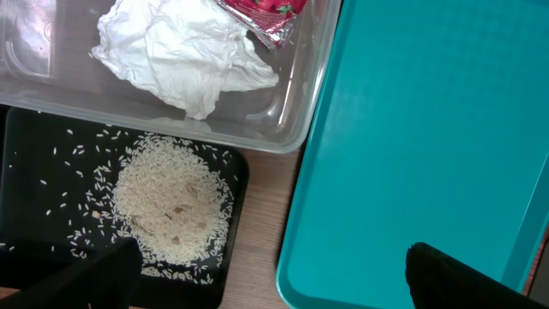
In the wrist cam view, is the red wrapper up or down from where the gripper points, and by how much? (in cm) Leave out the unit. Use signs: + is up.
7.4
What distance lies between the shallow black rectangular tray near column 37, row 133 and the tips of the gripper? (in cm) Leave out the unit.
32.4
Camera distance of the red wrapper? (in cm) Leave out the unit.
25.6
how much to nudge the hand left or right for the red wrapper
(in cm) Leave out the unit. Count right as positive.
-0.7
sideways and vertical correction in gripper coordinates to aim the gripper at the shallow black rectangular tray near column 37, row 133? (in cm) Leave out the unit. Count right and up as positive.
[-25.2, -3.5]
